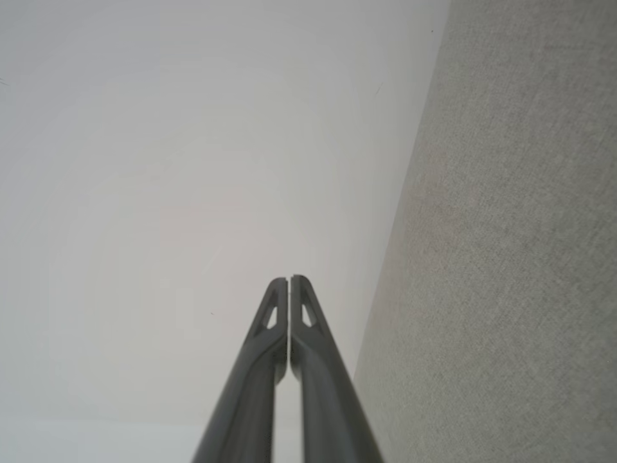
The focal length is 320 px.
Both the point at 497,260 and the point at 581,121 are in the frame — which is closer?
the point at 581,121

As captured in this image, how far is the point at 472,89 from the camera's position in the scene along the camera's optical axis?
9.96 inches

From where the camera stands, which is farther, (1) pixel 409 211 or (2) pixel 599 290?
(1) pixel 409 211

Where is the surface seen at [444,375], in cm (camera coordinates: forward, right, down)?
(26.3, 10.9, 11.6)

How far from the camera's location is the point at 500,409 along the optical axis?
0.201 metres

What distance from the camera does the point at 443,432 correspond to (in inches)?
10.31

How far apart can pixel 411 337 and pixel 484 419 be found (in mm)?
120

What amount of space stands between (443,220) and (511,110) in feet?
0.334

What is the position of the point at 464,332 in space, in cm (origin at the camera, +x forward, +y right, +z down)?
(24.1, 11.3, 7.4)

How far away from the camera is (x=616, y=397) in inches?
5.35

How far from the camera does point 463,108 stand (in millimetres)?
264

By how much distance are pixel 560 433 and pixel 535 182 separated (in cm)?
12.9

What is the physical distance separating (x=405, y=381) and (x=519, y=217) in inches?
8.83

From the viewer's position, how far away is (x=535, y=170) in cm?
18.3

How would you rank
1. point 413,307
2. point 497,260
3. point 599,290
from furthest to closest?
point 413,307 > point 497,260 > point 599,290

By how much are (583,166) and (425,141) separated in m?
0.202

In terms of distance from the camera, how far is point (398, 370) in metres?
0.362

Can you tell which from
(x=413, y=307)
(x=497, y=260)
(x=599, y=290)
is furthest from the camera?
(x=413, y=307)

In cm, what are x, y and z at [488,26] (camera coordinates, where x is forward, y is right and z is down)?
(23.5, 13.1, -15.0)

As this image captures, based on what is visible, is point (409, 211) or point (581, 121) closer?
point (581, 121)

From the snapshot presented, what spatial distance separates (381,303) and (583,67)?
13.73 inches

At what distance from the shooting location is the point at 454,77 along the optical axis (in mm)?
286

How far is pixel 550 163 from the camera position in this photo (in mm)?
172
